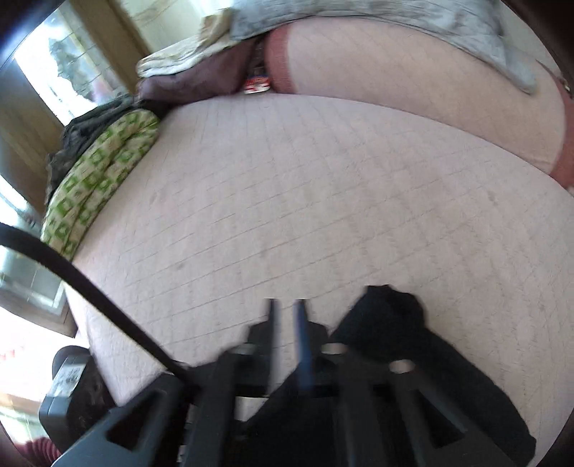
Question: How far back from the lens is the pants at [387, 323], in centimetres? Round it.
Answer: 17

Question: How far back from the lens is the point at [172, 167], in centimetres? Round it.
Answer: 39

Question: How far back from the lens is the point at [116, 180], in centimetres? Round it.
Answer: 44

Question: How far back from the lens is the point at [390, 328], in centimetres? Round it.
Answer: 17

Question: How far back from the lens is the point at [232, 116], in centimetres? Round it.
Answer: 44

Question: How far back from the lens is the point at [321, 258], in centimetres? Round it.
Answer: 22

